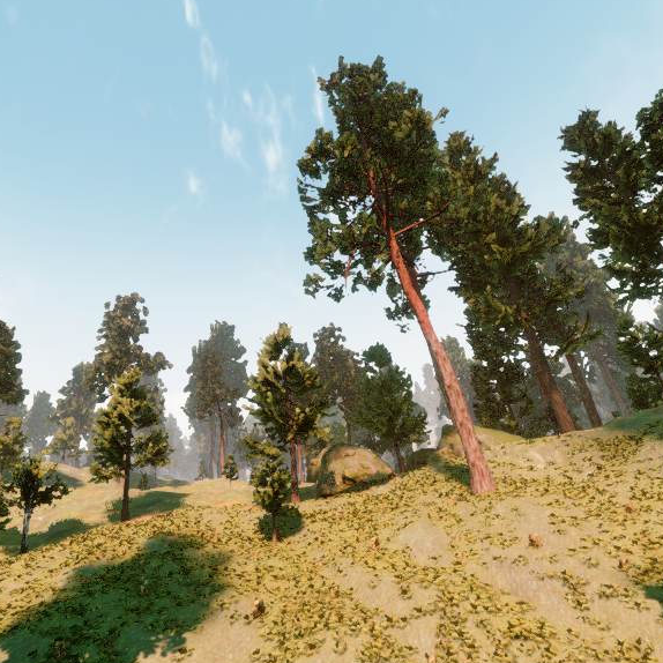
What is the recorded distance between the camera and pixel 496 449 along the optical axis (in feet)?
111

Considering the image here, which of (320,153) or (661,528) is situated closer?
(661,528)

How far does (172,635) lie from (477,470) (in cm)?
2033

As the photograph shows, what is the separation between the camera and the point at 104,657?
1538cm

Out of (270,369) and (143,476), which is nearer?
(270,369)

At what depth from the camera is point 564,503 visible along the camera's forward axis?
76.5 feet

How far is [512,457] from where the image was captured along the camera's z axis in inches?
1261

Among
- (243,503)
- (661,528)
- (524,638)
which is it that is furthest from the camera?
(243,503)

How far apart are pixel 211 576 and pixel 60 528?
22712 mm

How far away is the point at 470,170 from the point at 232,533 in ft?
187

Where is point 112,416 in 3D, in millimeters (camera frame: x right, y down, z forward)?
(-20295, 7803, 34054)

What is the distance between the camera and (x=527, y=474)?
2889cm

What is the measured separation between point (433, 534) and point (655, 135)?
30409 mm

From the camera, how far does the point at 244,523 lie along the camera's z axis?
29.1 metres

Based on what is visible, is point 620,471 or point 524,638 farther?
point 620,471

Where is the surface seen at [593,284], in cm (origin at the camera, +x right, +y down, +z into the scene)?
(5588, -1015, 7981)

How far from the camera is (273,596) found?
1909 centimetres

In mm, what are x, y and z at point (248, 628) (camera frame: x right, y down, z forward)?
(-3810, 13623, 17190)

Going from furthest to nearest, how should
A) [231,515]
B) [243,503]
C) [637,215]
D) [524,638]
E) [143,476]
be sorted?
1. [143,476]
2. [637,215]
3. [243,503]
4. [231,515]
5. [524,638]

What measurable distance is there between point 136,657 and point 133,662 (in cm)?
21

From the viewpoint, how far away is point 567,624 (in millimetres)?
16249

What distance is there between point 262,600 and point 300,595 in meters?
1.90

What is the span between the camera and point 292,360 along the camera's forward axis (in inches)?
1389
